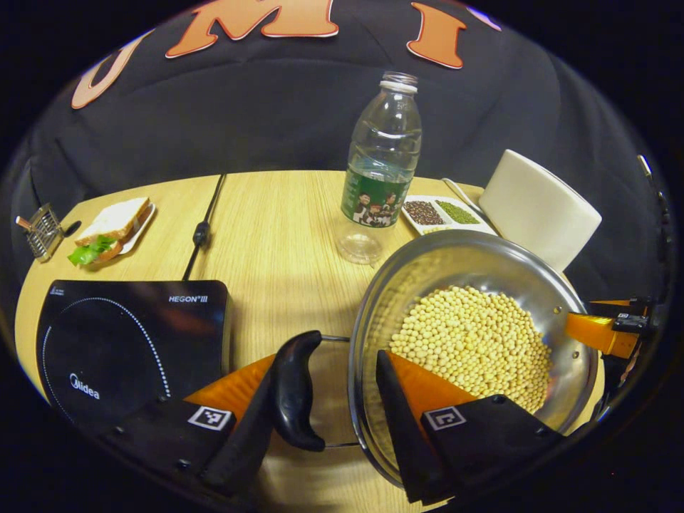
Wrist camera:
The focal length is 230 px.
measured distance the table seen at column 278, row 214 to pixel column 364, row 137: 193mm
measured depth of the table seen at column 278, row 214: 319mm
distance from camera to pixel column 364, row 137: 172mm
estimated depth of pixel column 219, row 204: 320mm
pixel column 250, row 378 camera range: 100mm
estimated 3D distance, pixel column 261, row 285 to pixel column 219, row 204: 197mm
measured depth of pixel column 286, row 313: 207mm
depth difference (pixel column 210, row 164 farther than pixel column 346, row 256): 125mm
